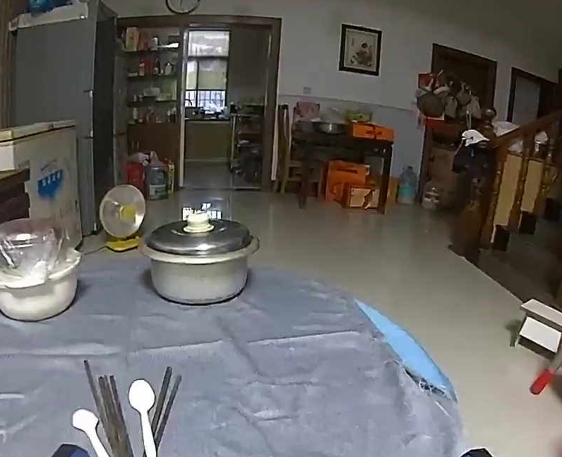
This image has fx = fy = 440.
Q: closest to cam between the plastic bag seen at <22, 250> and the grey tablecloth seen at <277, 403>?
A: The grey tablecloth
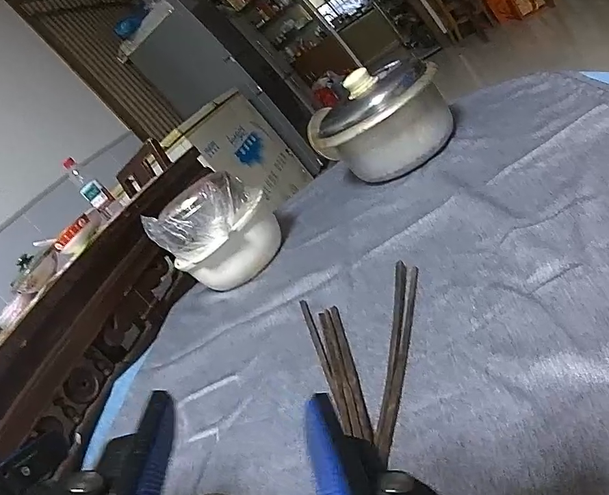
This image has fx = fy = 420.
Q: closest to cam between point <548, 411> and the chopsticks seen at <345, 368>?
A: Point <548, 411>
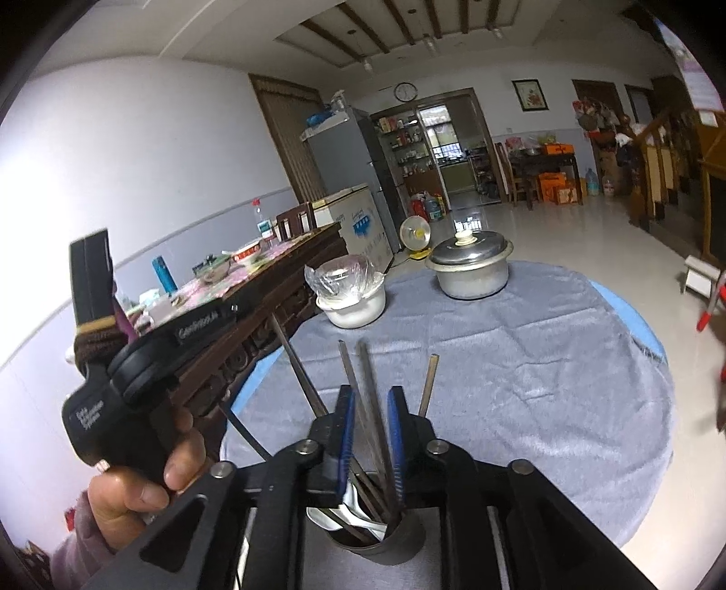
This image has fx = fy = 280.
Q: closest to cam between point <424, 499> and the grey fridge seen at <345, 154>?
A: Point <424, 499>
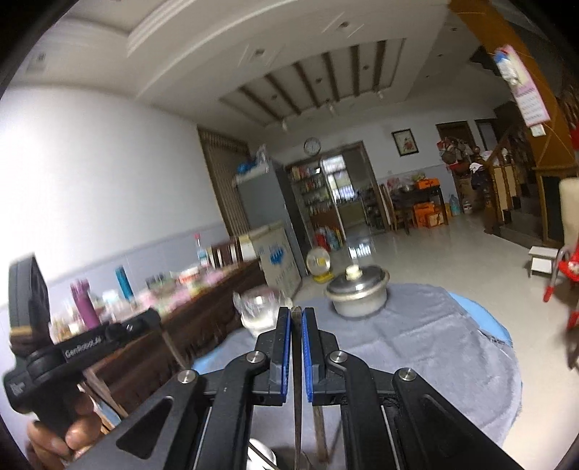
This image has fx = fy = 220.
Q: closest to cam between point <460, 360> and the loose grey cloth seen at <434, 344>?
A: Point <460, 360>
